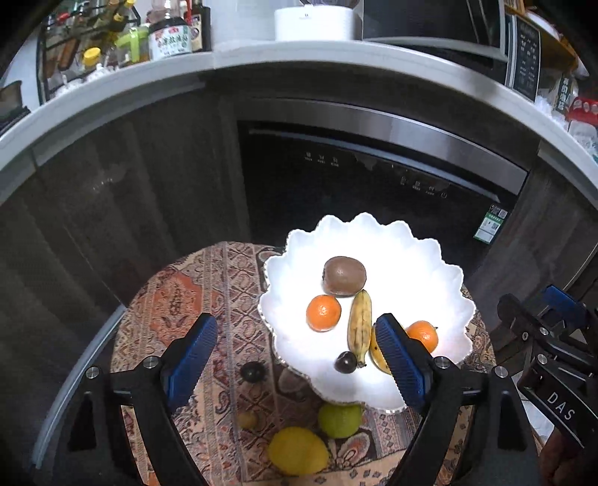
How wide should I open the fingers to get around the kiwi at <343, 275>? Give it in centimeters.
Probably around 6.2 centimeters.
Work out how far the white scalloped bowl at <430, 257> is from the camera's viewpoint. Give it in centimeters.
Depth: 31.5 centimeters.
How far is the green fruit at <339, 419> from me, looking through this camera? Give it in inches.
Maybe 7.2 inches.
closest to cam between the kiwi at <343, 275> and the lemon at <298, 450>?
The lemon is closer.
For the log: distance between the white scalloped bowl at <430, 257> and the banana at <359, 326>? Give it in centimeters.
Roughly 16.4 centimeters.
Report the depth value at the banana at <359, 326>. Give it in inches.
It's 10.4 inches away.
